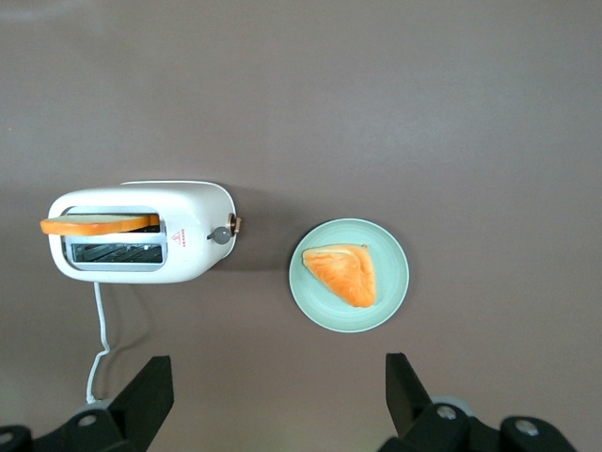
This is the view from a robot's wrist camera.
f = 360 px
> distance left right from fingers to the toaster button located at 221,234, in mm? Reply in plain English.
Just about 105 millimetres to the left.
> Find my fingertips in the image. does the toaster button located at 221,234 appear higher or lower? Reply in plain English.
In the image, the toaster button located at 221,234 appears higher than the fingertips.
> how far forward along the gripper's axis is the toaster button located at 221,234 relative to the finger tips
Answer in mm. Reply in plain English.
Close to 339 millimetres.
